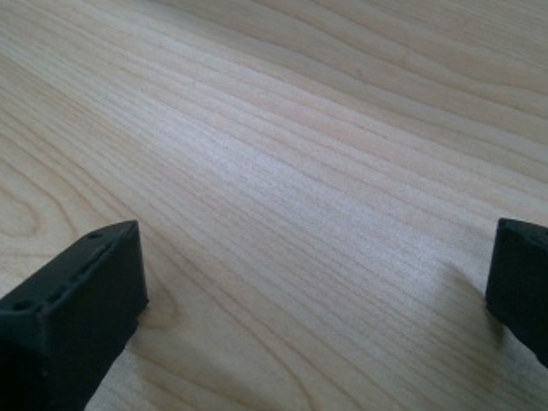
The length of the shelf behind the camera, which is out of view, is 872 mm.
Operator: Is the point at (95, 295) in excess of 5 inches from the lens? Answer in JSON.
Robot: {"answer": false}
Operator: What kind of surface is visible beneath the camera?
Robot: A light, wood-grained surface
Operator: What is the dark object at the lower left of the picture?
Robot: It appears to be one of the gripper's black fingers.
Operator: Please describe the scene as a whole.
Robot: The photo shows a pale surface with a wood-grain pattern running diagonally across it. Two dark gripper fingers enter from the left and right edges, casting soft shadows. No other objects are visible between them.
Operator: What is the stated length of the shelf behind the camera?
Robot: The stated length of the shelf is 872 mm.
